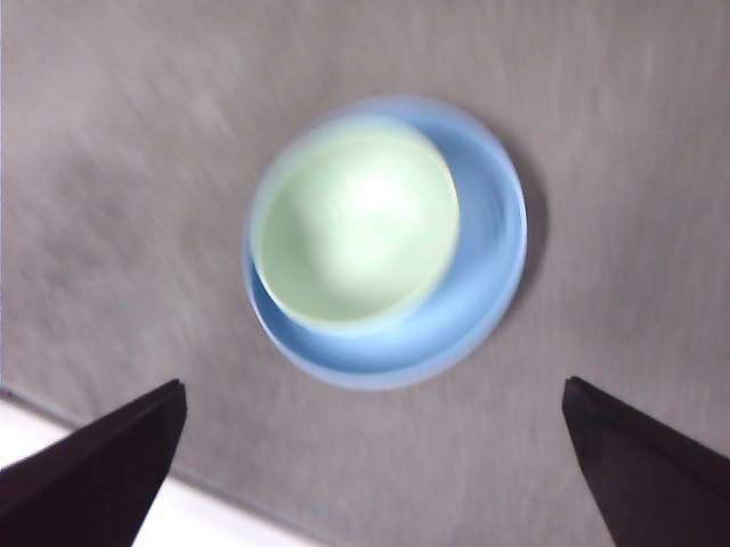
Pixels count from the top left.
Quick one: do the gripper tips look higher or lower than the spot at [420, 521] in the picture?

Higher

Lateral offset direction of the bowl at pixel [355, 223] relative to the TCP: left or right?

Left

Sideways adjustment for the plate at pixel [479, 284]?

Right 6.7 centimeters

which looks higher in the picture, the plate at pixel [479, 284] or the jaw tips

The plate at pixel [479, 284]

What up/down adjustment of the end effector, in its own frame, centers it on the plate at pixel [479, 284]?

Down 5.4 centimeters

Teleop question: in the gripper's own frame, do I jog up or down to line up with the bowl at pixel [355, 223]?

Down

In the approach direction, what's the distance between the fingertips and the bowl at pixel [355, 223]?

25.2 centimeters

